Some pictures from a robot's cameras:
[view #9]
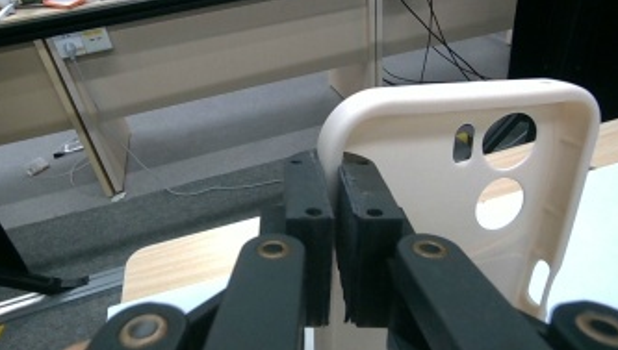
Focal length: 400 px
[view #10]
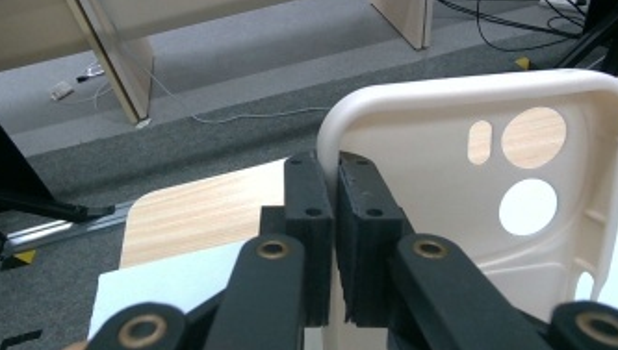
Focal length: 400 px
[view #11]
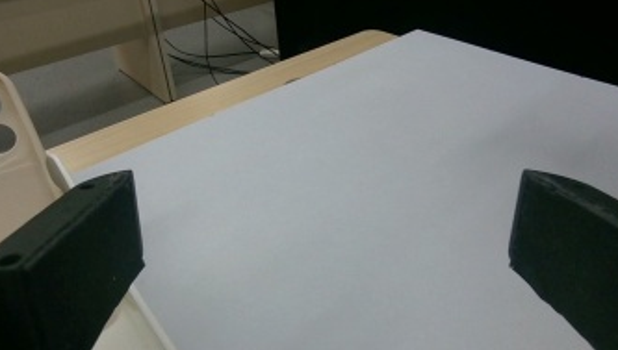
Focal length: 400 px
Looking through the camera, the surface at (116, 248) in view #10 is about 1.10 m away.
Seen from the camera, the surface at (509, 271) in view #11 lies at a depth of 0.30 m.
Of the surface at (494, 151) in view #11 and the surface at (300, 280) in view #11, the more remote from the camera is the surface at (494, 151) in view #11.
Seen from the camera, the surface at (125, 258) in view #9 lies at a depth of 1.31 m.
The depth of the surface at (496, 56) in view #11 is 0.62 m.
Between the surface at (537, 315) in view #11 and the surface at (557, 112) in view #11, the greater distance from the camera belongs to the surface at (557, 112) in view #11.
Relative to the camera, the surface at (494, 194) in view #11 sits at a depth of 0.37 m.
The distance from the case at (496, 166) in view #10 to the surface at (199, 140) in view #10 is 1.37 m.
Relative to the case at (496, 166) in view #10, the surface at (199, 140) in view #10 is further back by 1.29 m.
